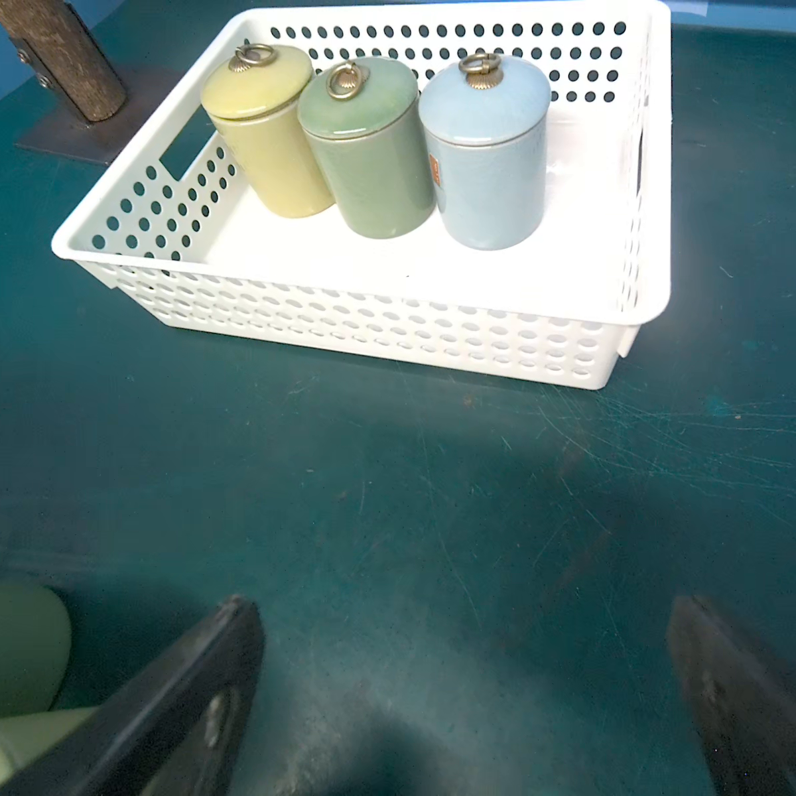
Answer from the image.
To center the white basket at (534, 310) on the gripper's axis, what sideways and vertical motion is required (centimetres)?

Move the gripper 3.6cm right and 2.1cm up.

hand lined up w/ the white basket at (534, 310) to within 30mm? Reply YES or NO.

NO

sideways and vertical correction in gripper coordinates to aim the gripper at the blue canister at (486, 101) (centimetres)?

It's 1.5cm right and 10.8cm up.

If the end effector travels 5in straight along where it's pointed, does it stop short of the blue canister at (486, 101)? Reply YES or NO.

YES

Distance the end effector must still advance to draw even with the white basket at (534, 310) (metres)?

Around 0.143m forward.

